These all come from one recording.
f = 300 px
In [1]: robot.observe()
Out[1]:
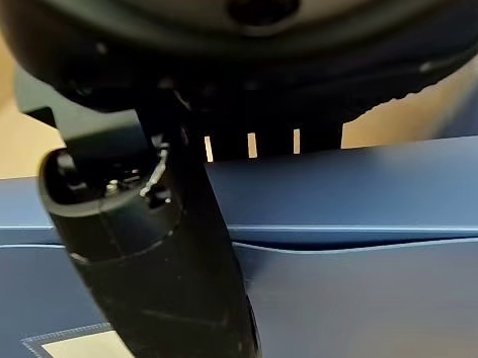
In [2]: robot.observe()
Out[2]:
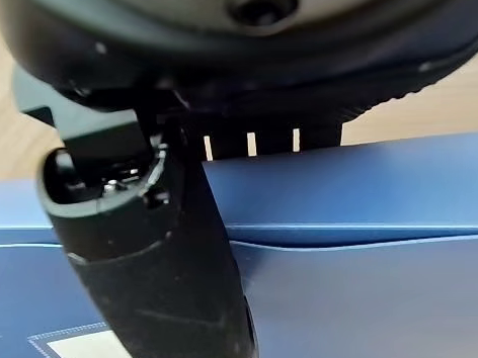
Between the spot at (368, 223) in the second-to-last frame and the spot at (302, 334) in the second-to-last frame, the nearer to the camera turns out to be the spot at (368, 223) in the second-to-last frame.
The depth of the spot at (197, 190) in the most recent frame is 6 centimetres.
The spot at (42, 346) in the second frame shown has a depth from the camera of 11 centimetres.
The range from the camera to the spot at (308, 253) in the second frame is 8 centimetres.
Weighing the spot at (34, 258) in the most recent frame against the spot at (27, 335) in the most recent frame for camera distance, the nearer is the spot at (34, 258) in the most recent frame.
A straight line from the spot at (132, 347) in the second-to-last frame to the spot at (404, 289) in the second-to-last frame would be 8 centimetres long.
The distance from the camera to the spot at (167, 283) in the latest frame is 6 centimetres.
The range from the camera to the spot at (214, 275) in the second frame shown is 6 centimetres.
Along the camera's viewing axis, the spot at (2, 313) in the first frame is 9 centimetres out.
